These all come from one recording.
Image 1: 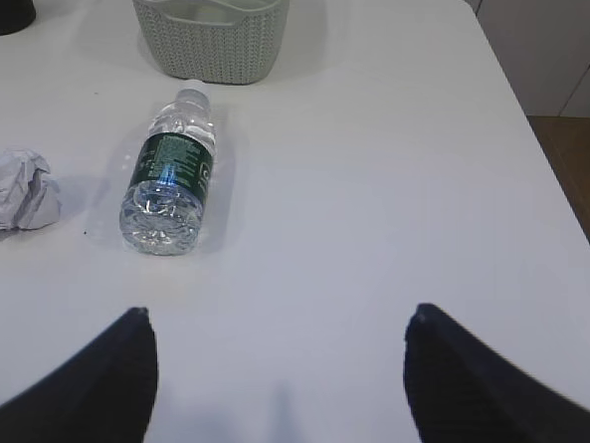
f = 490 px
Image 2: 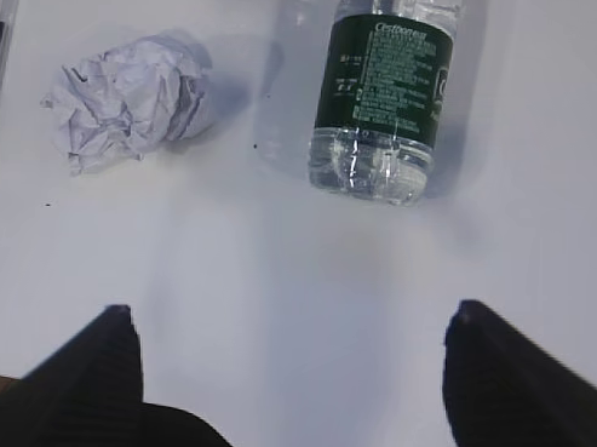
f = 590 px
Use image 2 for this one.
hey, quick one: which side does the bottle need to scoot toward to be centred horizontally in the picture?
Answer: Left
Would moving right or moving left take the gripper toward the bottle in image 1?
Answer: Left
